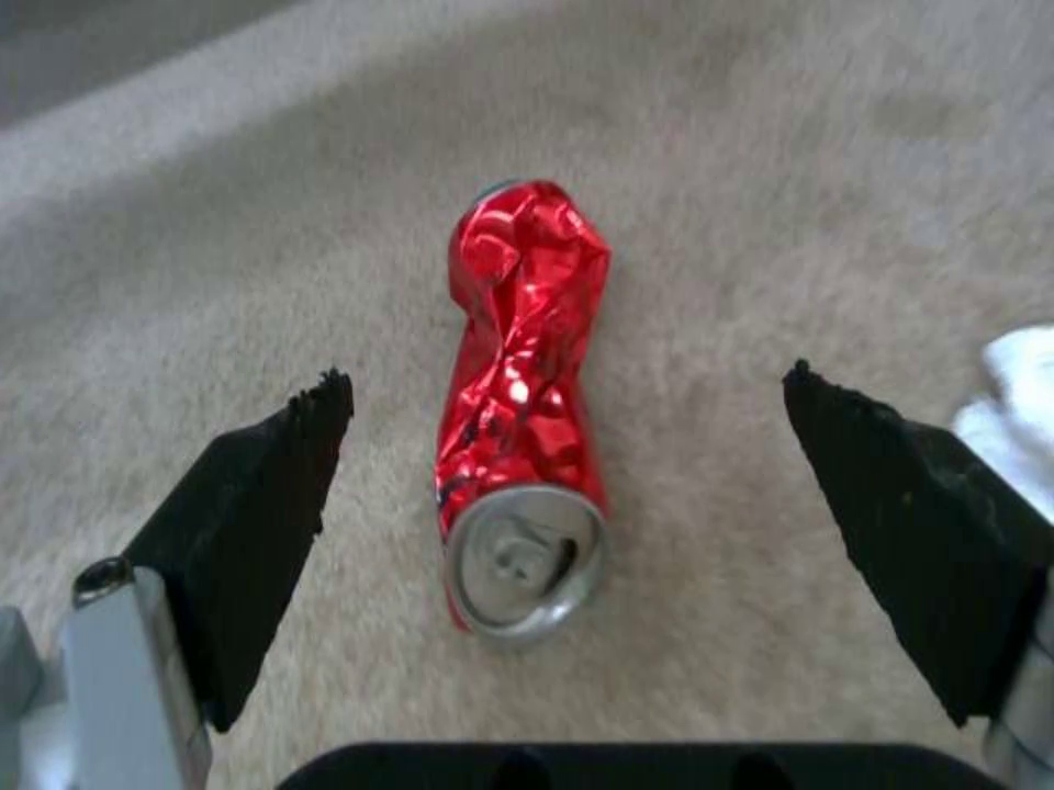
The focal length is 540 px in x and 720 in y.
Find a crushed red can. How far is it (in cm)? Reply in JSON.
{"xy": [522, 500], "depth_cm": 17.6}
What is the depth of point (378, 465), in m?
0.238
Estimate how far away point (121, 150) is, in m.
0.403
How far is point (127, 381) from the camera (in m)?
0.295
